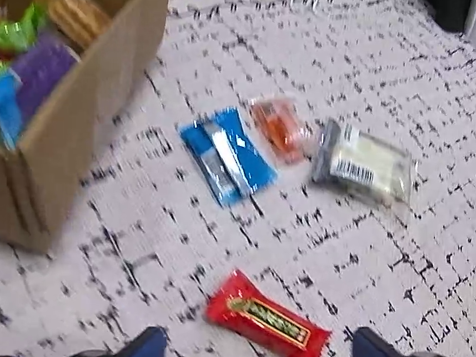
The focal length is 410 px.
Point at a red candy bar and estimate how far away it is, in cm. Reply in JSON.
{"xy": [267, 320], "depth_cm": 22.3}
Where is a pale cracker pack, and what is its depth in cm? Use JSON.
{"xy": [367, 164], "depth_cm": 29.9}
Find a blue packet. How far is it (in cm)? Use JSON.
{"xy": [229, 155], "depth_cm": 27.2}
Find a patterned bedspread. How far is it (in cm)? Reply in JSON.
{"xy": [431, 221], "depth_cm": 32.0}
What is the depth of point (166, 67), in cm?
31.2
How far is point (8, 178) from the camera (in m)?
0.142
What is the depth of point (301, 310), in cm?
25.0
